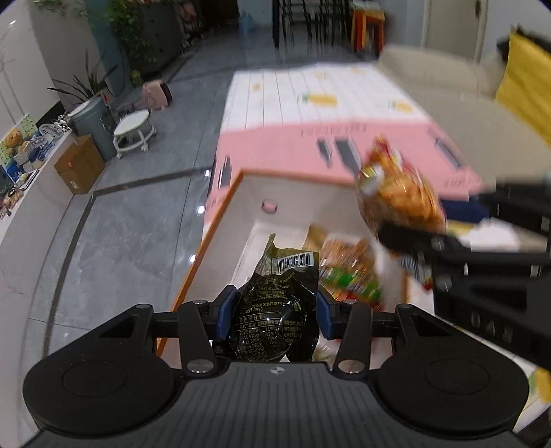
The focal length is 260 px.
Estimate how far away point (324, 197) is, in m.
0.292
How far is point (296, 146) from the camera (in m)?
0.482
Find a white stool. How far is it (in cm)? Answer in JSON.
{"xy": [133, 123], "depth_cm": 114.3}
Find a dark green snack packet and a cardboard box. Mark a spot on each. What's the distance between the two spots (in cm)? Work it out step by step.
Dark green snack packet: pixel (276, 302), depth: about 12.7 cm
Cardboard box: pixel (81, 165), depth: about 103.7 cm
Gap in the image plane: about 110.3 cm
Depth gap = 103.7 - 12.7 = 91.0 cm
Total distance = sqrt(gap in the image plane^2 + depth gap^2) = sqrt(110.3^2 + 91.0^2) = 143.0 cm
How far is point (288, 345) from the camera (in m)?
0.121
